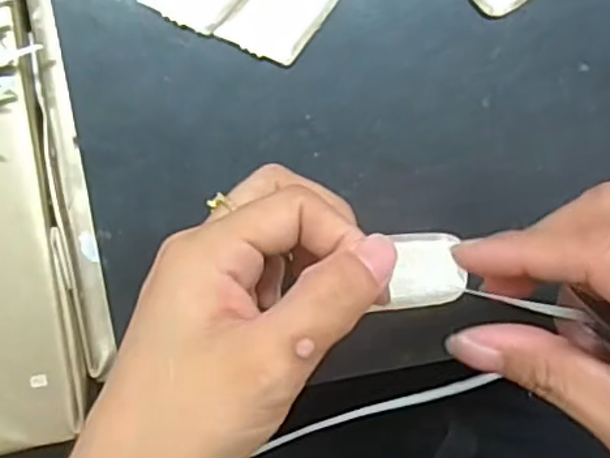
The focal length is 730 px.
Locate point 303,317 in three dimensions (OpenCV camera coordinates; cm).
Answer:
(-0.1, 2.5, 20.7)

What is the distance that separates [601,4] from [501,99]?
56 millimetres

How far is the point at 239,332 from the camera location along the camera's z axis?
210mm

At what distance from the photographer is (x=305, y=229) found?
0.757ft

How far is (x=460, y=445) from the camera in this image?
0.40 metres

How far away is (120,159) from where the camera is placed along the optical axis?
1.011 feet

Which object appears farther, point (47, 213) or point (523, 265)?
point (47, 213)

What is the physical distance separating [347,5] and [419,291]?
0.12m

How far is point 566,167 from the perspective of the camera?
30.5 centimetres

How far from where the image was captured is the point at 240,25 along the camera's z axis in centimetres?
30.0

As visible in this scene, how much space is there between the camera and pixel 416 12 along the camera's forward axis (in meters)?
0.30

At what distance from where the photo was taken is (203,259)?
218 mm

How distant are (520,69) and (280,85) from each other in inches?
3.94

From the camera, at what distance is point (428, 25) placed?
0.30 m

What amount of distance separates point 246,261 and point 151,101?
0.376ft

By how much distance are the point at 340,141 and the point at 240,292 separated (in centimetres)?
11.0

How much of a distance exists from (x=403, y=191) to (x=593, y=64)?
0.09m

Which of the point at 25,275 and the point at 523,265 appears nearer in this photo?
the point at 523,265

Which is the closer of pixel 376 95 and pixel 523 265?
pixel 523 265

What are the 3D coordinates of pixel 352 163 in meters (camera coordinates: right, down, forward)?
(0.020, -0.028, 0.309)

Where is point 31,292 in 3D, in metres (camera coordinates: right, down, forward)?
(-0.125, 0.029, 0.329)
